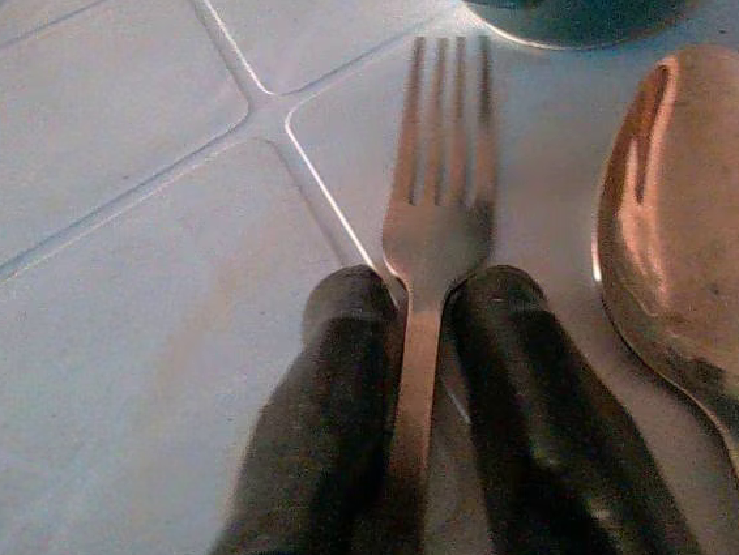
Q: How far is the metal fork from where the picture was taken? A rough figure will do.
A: ~11 centimeters.
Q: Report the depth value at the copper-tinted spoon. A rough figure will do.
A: ~9 centimeters.
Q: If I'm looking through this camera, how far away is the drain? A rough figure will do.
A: Not in view.
